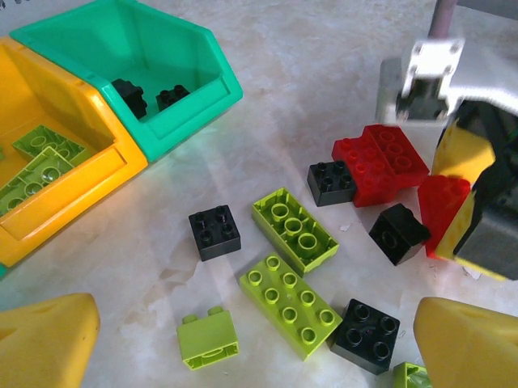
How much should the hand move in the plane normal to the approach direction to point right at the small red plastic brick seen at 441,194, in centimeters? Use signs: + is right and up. (13.5, -2.8)
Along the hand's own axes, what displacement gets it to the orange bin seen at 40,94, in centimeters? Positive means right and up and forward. (-21.0, 2.6, 24.8)
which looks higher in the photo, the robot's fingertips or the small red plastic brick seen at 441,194 the small red plastic brick seen at 441,194
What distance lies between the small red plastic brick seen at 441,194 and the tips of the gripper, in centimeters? 19.7
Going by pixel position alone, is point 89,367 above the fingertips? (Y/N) N
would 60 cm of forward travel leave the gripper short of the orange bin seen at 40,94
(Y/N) N
